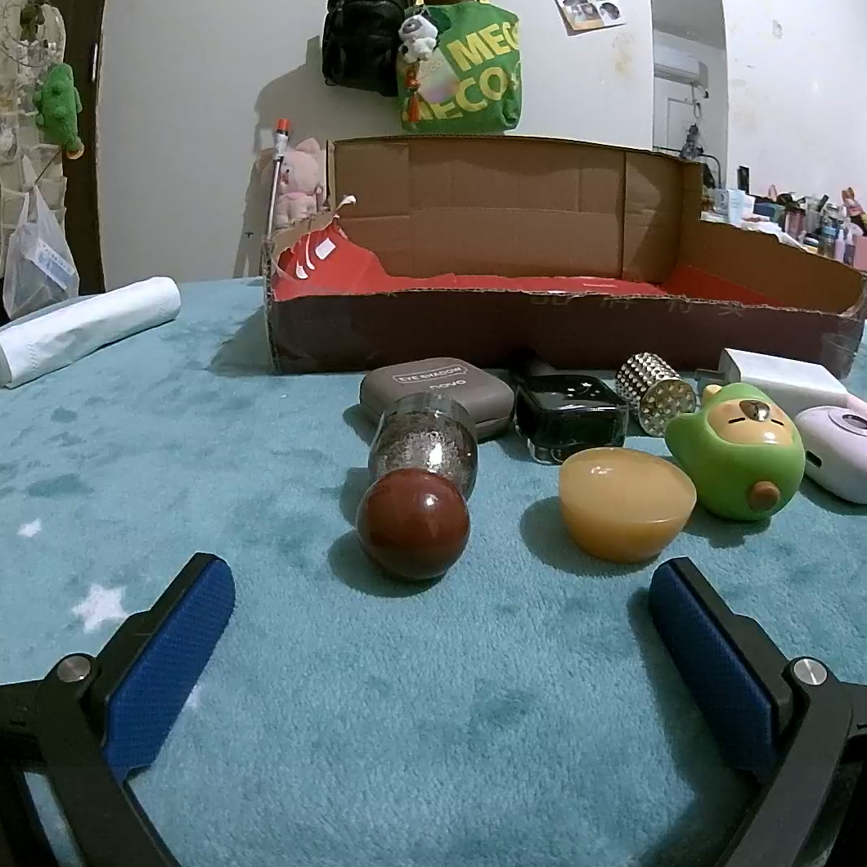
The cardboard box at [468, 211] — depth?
44.9 cm
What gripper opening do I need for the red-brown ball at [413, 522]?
2.5 cm
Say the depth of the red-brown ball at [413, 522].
10.6 cm
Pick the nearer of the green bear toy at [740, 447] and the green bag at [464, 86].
the green bear toy
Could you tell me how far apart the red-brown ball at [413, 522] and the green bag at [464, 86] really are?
130.5 cm
